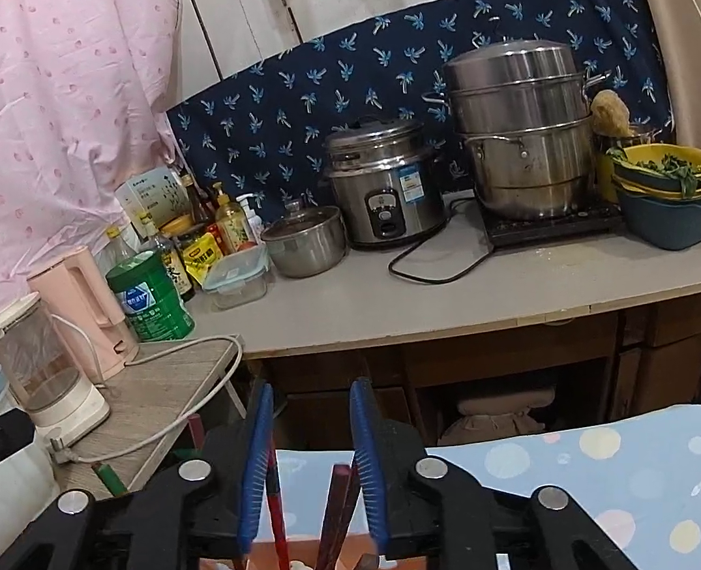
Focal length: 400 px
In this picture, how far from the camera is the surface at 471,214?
94.0 cm

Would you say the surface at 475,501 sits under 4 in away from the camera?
yes

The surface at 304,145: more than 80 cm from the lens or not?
yes

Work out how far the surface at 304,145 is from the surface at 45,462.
99.0 cm

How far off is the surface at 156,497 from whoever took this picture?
6.1 cm

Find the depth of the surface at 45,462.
36.2 cm

